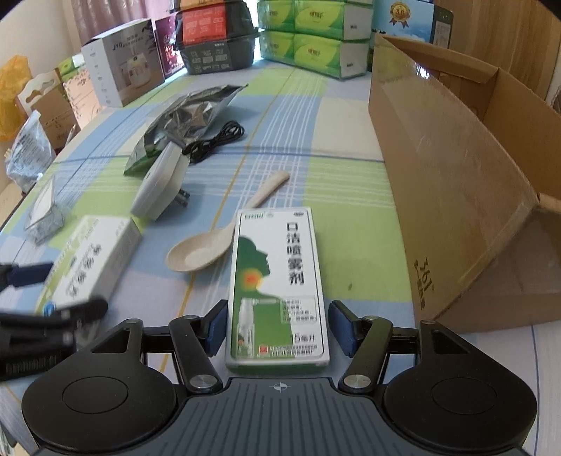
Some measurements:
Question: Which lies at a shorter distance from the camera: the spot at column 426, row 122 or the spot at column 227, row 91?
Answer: the spot at column 426, row 122

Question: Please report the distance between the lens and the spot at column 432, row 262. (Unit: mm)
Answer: about 144mm

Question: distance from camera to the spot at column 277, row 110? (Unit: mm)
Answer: about 360mm

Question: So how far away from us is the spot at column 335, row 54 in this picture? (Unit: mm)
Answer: about 394mm

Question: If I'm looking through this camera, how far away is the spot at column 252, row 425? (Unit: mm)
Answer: about 44mm

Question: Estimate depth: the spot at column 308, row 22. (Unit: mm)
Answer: about 383mm

